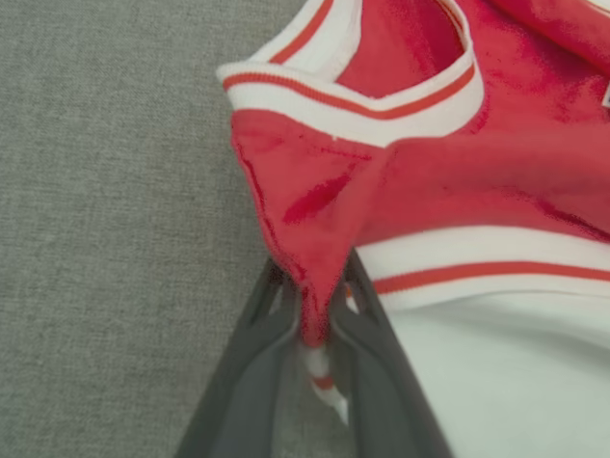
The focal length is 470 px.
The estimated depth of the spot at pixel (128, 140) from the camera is 6 in.
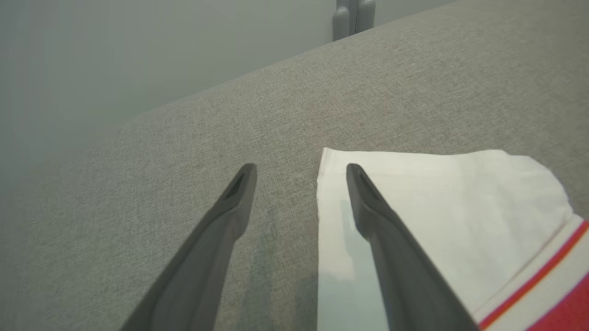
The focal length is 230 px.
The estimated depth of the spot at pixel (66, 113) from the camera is 18 in.
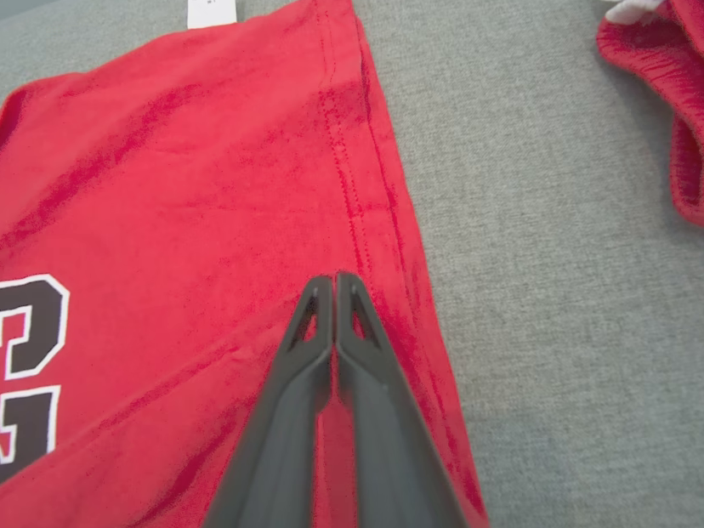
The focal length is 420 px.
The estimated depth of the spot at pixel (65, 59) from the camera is 9 in.
